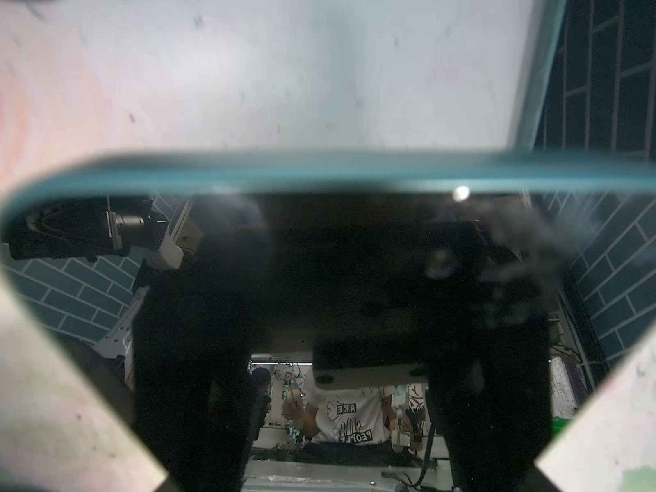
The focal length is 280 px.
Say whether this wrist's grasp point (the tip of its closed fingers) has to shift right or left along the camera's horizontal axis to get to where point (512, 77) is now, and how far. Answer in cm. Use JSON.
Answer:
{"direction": "right", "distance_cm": 5.6}

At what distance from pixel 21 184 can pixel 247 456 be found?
0.336 feet

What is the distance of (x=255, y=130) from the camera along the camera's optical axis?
0.092 metres

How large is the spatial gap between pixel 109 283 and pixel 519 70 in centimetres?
14.6

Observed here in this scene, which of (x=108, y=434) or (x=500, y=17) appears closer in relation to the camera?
(x=500, y=17)

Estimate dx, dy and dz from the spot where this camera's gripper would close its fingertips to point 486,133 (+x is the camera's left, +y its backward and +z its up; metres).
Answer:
(-0.049, -0.001, 0.090)

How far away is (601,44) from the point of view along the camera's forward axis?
0.082 meters

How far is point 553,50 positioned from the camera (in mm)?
81

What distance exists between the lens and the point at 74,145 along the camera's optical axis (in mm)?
92

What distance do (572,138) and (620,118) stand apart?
0.058 ft

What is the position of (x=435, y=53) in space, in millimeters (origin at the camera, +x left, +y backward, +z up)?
(-35, -88, 57)

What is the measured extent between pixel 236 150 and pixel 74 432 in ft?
0.376

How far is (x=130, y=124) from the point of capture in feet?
0.299

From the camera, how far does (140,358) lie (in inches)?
2.47

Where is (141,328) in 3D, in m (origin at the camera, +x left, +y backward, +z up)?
(0.041, -0.065, -0.017)

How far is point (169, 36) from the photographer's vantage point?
0.287 feet

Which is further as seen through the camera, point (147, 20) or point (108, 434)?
point (108, 434)

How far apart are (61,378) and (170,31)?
11.4 cm

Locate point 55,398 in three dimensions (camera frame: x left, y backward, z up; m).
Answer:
(0.098, -0.105, -0.051)

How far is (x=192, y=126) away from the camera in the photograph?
91mm

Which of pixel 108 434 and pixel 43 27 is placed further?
pixel 108 434

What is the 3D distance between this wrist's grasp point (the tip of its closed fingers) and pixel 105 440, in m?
0.092

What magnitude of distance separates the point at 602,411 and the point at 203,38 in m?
0.208

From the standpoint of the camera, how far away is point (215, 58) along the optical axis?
0.290ft
